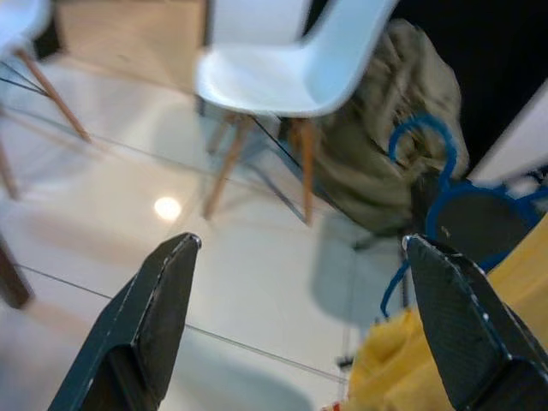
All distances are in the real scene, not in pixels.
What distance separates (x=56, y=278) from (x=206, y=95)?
0.58 metres

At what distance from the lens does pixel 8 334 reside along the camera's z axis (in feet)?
2.54

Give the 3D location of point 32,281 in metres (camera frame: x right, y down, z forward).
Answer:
(-0.588, 0.184, 0.834)

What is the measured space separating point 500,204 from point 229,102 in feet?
2.29

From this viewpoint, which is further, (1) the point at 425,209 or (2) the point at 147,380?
(1) the point at 425,209

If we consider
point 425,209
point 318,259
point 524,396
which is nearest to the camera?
point 524,396

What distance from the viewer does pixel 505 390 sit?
0.07m

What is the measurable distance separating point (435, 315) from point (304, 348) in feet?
2.78

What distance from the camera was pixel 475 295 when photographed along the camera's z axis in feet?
0.25

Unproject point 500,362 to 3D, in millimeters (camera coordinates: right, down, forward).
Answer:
(43, 31, 67)

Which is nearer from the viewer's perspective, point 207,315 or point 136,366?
point 136,366

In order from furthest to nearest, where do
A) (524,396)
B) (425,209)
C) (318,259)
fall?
(318,259) > (425,209) > (524,396)

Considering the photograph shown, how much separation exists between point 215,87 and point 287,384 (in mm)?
732

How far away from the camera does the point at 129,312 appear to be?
0.236ft

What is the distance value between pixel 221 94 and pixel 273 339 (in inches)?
24.17

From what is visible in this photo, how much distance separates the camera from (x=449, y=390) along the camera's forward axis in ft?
0.27

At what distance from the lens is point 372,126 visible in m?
0.99

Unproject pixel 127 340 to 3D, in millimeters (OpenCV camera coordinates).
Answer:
(-29, 26, 66)

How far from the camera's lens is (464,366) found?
0.258ft

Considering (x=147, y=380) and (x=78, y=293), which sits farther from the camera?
(x=78, y=293)

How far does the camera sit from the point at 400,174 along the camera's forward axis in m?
1.01

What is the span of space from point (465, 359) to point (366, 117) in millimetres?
1010

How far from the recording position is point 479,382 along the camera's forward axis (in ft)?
0.24
